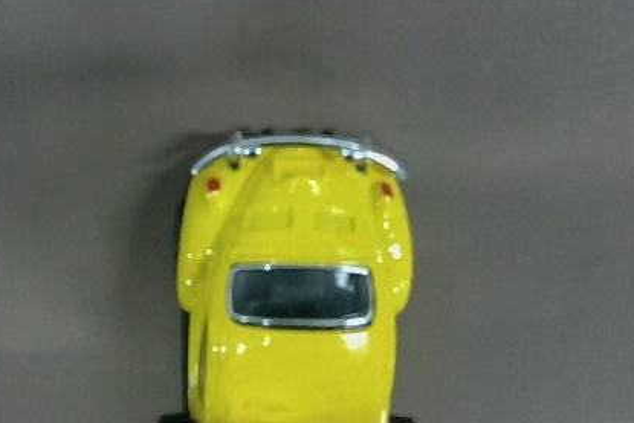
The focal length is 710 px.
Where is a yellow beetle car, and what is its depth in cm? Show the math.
Position in the image: (294, 249)
Opposite edges: (187, 350), (394, 350)
Size in pixels = 394 − 187 = 207 px
Physical size ≈ 4.1 cm
Depth = focal length × physical size / size in pixels = 710 × 4.1 / 207 = 14.1 cm
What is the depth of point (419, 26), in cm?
13.8
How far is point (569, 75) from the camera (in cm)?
14.1
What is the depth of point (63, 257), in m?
0.163
